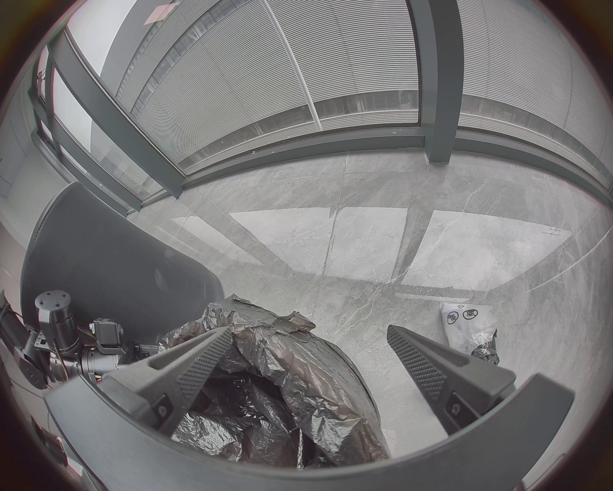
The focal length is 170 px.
### depth from camera for the spot at pixel 195,197
I need it in centimeters. No need to be exact. Just the number.
85

### quick q: the spot at pixel 248,109 farther from cam than the spot at pixel 297,265? (yes/no)
yes

### Length of the straight line joining the spot at pixel 248,109 and the spot at pixel 430,146, in centimeters? No need to be exact. Just the number.
66

### The spot at pixel 430,146 or the spot at pixel 181,165, farther from camera?
spot at pixel 181,165

### Which is nearest the camera out of the spot at pixel 186,272 and the spot at pixel 165,199?
spot at pixel 186,272

### Please give distance of the spot at pixel 297,265 from the spot at pixel 165,199. I need it in centimeters. No need to be exact. Just the number.
153

